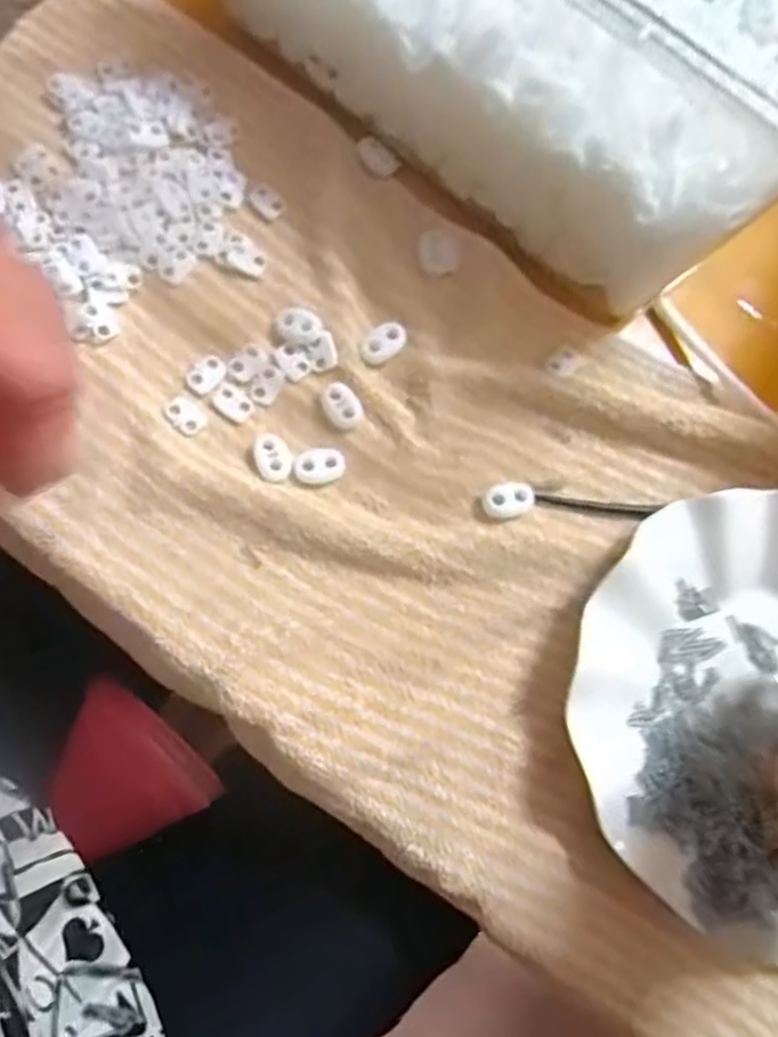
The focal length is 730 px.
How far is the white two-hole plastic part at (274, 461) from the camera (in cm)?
32.7
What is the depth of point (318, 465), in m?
0.325
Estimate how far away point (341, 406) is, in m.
0.329
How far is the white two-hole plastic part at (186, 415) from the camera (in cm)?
33.0
